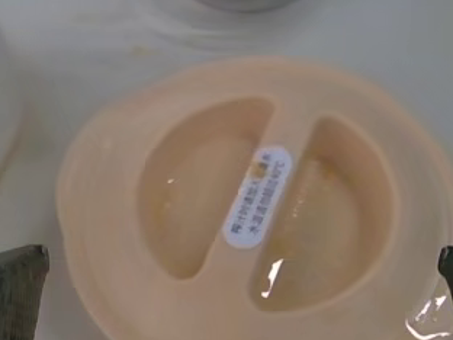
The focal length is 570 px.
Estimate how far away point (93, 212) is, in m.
0.183
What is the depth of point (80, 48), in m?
0.260
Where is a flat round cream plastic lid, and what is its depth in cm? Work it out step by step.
Pixel: (263, 237)
Opposite edges: (91, 314), (443, 151)
Apparent size = √((443 - 91)² + (314 - 151)²) = 388 px
Physical size ≈ 12.7 cm
Depth = focal length × physical size / apparent size = 570 × 12.7 / 388 = 18.7 cm
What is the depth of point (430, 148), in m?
0.191
